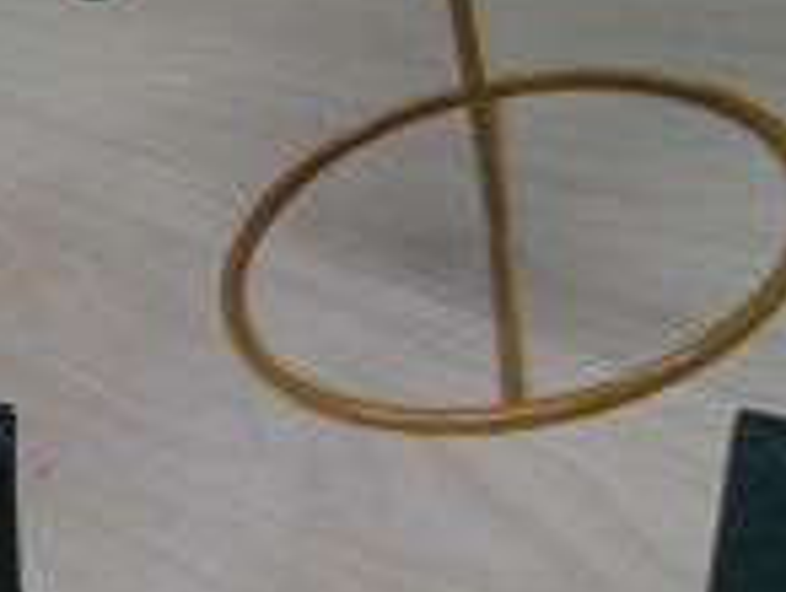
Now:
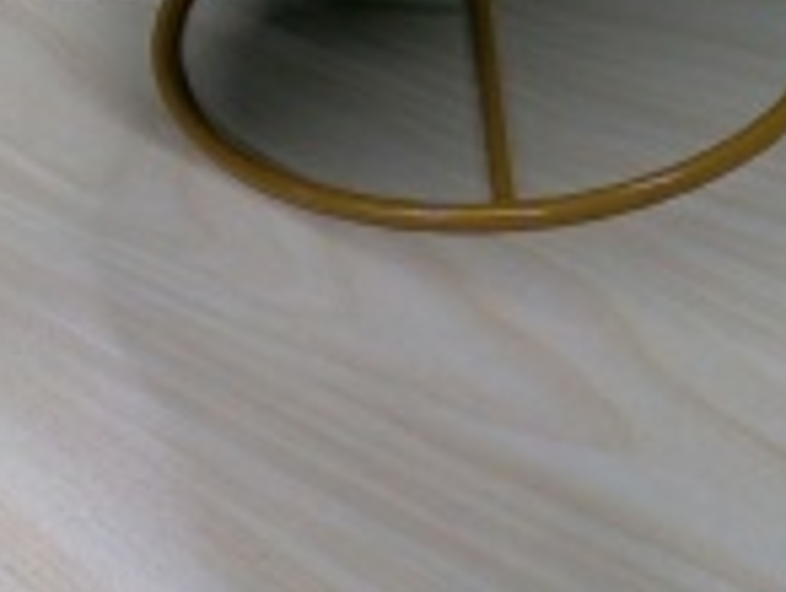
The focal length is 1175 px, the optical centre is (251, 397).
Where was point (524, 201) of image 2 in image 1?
[532, 401]
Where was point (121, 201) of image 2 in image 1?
[193, 424]
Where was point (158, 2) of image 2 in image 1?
[227, 247]
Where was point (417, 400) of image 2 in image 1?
[435, 583]
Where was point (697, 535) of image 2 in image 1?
out of view
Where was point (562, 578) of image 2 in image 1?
out of view
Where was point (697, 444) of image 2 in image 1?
out of view
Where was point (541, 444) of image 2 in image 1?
out of view
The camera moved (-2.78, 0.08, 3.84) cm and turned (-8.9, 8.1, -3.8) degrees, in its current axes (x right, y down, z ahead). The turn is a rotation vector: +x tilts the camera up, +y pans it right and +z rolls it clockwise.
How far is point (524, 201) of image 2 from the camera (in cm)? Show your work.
In image 1: (532, 401)
Lens distortion: small
Corrected for the turn = (532, 401) rotated by (8.9, -8.1, 3.8) degrees = (368, 232)
Disparity in x = 368 - 524 = -156 px
Pixels from centre = 368 - 251 = 117 px
Depth = (focal length · move right - pixels from centre · move ahead) / disparity = (1175 · (-2.78) - 117 · 3.84) / (-156) = (-3266.5 - 449.28) / (-156) = -3715.78 / (-156) = 23.8 cm
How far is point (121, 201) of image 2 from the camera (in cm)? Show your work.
In image 1: (193, 424)
Lens distortion: small
Corrected for the turn = (193, 424) rotated by (8.9, -8.1, 3.8) degrees = (27, 230)
Disparity in x = 27 - 121 = -94 px
Pixels from centre = 27 - 251 = -224 px
Depth = (focal length · move right - pixels from centre · move ahead) / disparity = (1175 · (-2.78) - (-224) · 3.84) / (-94) = (-3266.5 - (-860.16)) / (-94) = -2406.34 / (-94) = 25.6 cm
